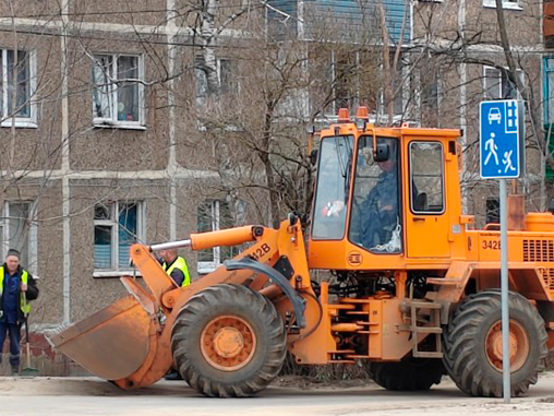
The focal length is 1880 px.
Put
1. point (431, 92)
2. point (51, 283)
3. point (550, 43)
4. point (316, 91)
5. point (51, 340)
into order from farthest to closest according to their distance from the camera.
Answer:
point (550, 43) → point (51, 283) → point (431, 92) → point (316, 91) → point (51, 340)

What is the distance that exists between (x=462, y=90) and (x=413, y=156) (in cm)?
1937

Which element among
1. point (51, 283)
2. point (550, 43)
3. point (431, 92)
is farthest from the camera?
point (550, 43)

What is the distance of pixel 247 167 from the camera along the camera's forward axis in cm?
2615

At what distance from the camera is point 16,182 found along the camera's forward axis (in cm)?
3220

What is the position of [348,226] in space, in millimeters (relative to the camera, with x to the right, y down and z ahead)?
(838, 217, 22174)

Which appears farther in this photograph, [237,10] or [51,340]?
[237,10]

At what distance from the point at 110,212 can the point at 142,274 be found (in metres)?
17.9

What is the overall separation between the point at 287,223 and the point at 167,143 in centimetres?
1864

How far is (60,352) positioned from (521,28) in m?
25.4

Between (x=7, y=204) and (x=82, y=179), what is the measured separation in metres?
2.54

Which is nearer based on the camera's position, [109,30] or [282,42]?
[282,42]

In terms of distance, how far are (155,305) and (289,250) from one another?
1690 mm

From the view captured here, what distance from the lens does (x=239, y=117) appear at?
25768 mm

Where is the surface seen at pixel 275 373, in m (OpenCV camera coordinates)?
(-0.02, 1.90, 21.61)

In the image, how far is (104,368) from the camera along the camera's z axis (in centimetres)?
2159

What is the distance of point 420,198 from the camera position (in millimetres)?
22326

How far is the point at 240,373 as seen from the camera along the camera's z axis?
2149 centimetres

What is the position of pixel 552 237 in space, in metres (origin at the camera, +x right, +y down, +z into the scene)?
(3.37, 0.36, 23.19)

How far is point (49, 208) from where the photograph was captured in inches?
1506

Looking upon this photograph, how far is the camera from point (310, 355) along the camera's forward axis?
72.2ft

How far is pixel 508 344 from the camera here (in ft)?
68.2
